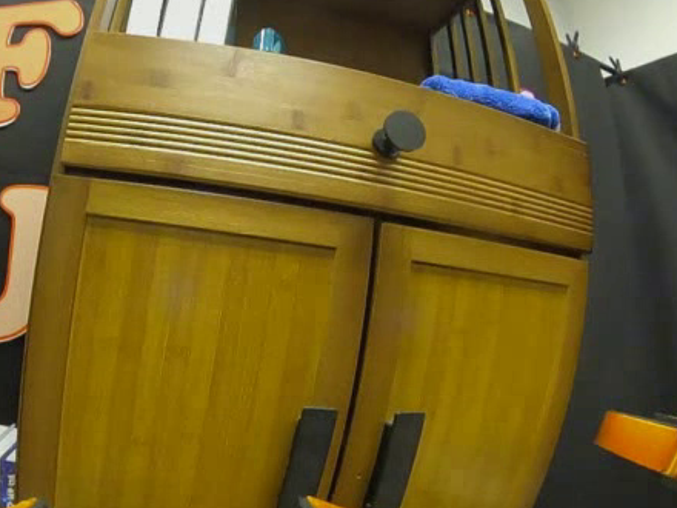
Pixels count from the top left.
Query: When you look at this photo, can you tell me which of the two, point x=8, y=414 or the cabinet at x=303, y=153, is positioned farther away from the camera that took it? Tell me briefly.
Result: Point x=8, y=414.
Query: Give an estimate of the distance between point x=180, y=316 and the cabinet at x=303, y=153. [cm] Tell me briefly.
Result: Approximately 18.6 cm.
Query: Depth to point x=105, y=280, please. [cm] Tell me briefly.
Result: 34.6 cm or so.
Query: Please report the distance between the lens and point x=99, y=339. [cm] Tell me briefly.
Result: 34.1 cm.
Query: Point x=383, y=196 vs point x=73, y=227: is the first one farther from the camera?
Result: yes
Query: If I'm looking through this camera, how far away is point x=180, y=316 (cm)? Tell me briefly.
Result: Around 36.7 cm.
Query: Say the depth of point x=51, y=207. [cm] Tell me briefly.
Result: Depth: 33.2 cm.
